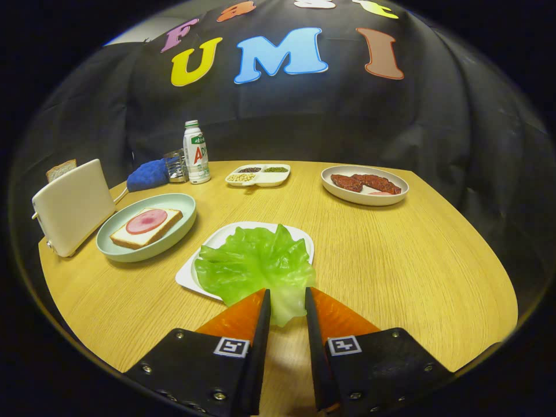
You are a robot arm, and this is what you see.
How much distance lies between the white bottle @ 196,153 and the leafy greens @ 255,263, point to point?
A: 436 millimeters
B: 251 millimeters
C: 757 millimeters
A
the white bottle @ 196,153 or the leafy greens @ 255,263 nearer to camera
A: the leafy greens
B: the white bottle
A
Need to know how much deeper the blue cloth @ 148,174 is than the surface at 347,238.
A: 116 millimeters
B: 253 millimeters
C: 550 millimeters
B
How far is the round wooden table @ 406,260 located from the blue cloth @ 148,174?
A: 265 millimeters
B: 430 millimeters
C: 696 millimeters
C
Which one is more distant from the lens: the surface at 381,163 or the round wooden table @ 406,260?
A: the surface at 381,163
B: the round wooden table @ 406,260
A
